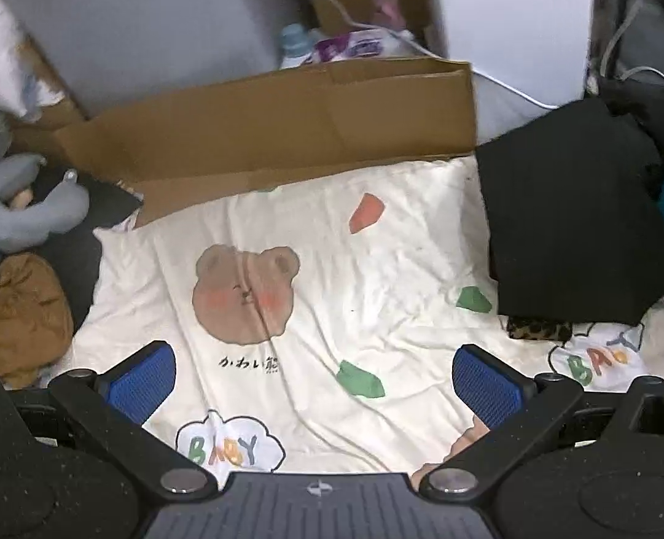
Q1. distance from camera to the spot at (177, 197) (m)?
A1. 0.967

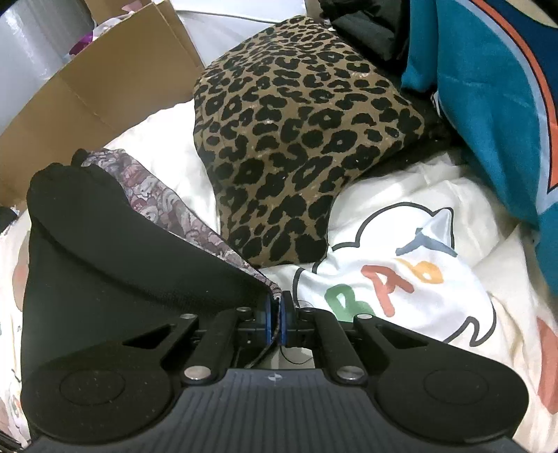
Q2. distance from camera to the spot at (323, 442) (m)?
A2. 0.034

